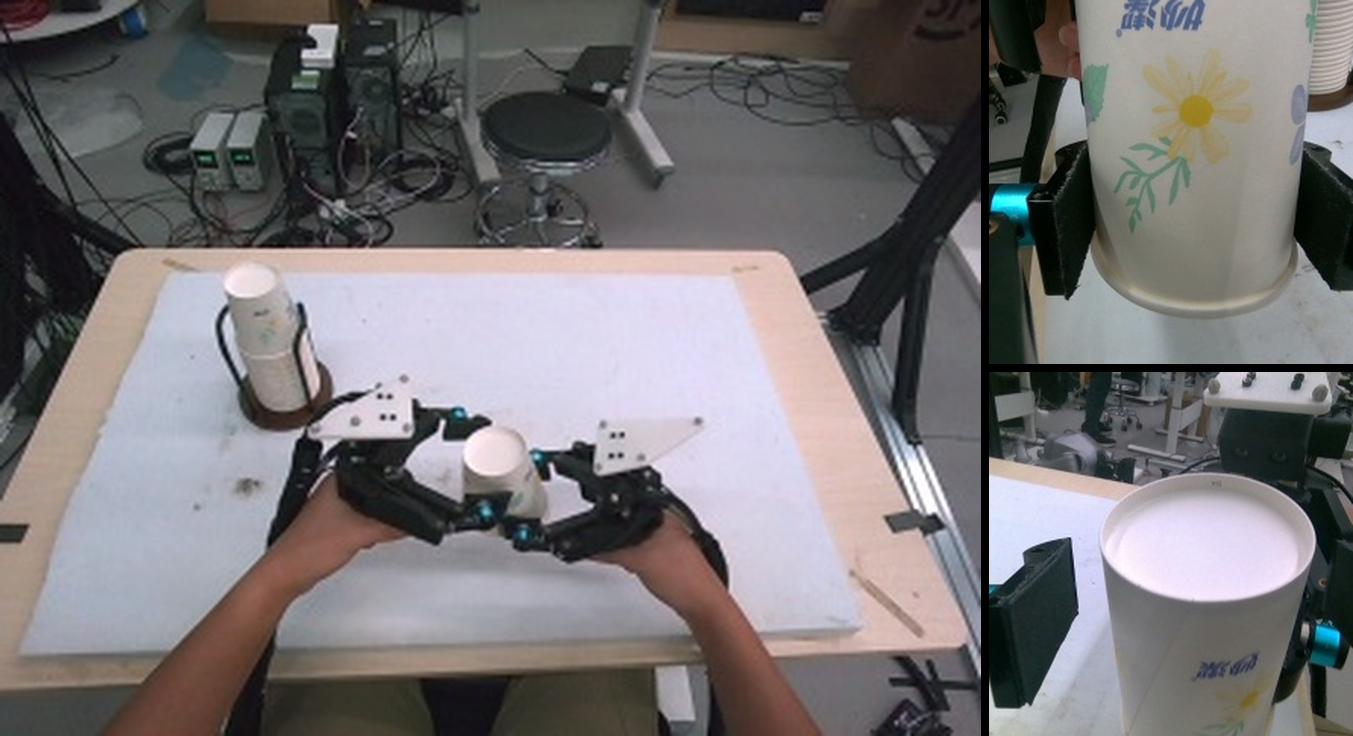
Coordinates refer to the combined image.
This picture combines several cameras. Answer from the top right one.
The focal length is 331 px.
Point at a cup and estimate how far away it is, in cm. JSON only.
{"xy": [1194, 166], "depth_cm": 7.8}
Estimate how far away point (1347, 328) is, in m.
0.170
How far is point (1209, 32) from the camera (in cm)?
6.9
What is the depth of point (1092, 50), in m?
0.079
